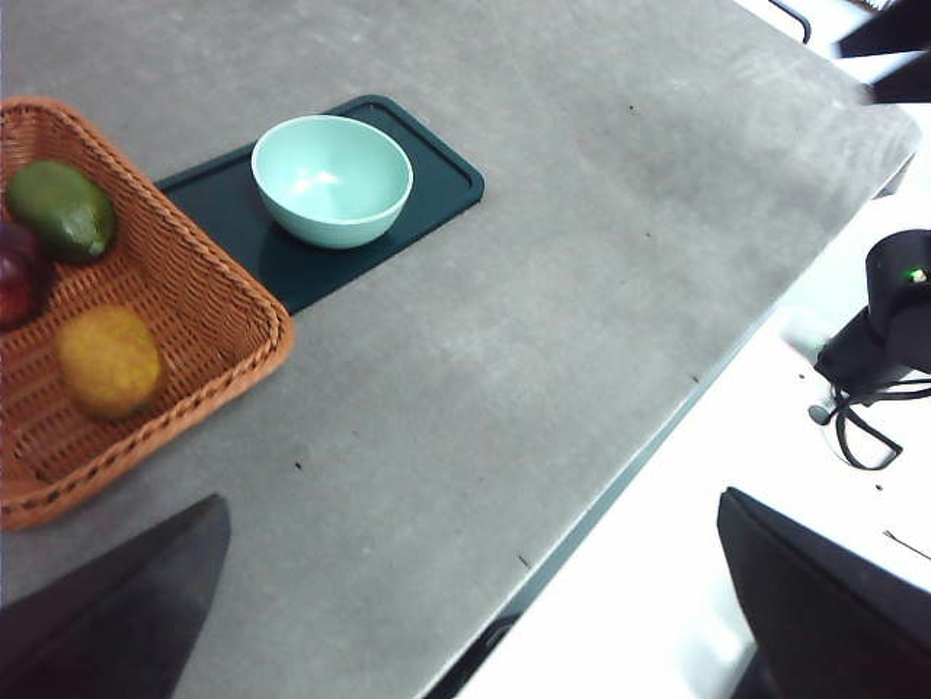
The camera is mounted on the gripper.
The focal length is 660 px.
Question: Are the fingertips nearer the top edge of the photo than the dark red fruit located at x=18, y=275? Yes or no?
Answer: No.

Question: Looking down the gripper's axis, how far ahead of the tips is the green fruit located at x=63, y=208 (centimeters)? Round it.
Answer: Projected onto the approach axis, the distance from the fingertips to the green fruit located at x=63, y=208 comes to 33 centimeters.

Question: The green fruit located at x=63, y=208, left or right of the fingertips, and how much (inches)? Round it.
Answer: The off-center distance of the green fruit located at x=63, y=208 from the gripper centerline is 11 inches to the left.

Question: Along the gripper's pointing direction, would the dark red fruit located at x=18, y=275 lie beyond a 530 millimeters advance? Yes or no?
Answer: No

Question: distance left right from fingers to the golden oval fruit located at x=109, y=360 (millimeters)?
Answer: To line the gripper up with the golden oval fruit located at x=109, y=360, it needs to move 214 millimeters to the left.

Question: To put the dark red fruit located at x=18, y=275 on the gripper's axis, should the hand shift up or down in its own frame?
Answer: In the tool frame, pointing straight at the dark red fruit located at x=18, y=275 requires the gripper to move down.

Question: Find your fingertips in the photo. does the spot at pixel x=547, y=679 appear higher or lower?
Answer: The spot at pixel x=547, y=679 is lower in the photo.

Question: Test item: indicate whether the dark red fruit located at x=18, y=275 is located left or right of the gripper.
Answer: Relative to the gripper, the dark red fruit located at x=18, y=275 is on the left.

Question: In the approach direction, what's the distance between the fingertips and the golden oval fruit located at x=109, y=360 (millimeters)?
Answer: Measured along the approach axis, the fingertips are short of the golden oval fruit located at x=109, y=360 by 255 millimeters.

